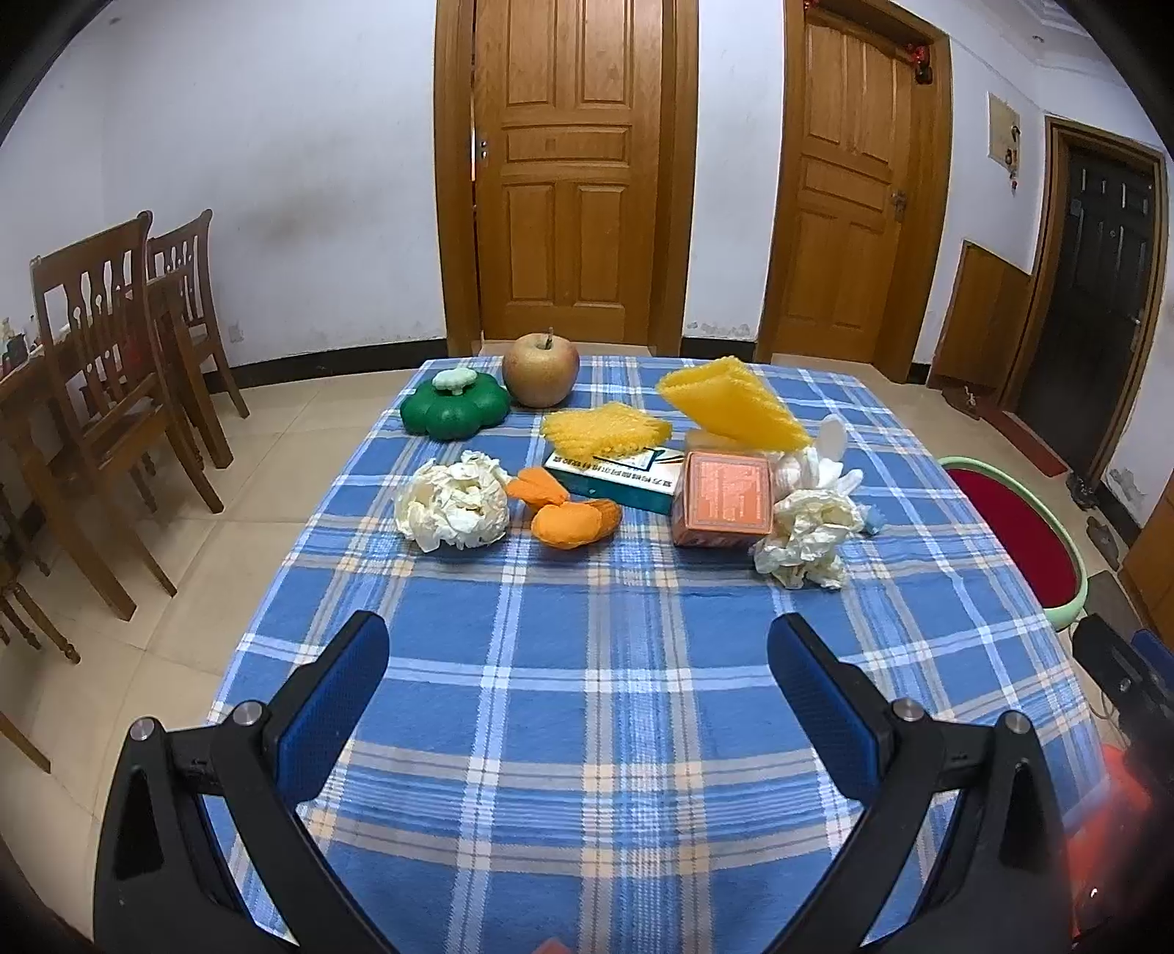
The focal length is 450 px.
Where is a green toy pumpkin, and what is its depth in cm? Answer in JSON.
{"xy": [450, 412], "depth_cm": 34.9}
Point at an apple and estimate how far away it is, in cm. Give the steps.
Pixel: (540, 365)
Opposite edges: (518, 402), (561, 337)
Size in the image = sqrt((561 - 518)^2 + (402 - 337)^2) = 78 px
Real size ≈ 7.0 cm
Distance from the camera = focal length * real size / size in the image = 450 * 7.0 / 78 = 40.4 cm
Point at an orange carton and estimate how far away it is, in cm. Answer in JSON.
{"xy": [723, 492], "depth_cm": 23.3}
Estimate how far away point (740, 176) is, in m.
1.373
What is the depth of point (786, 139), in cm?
126.0
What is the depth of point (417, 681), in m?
0.189
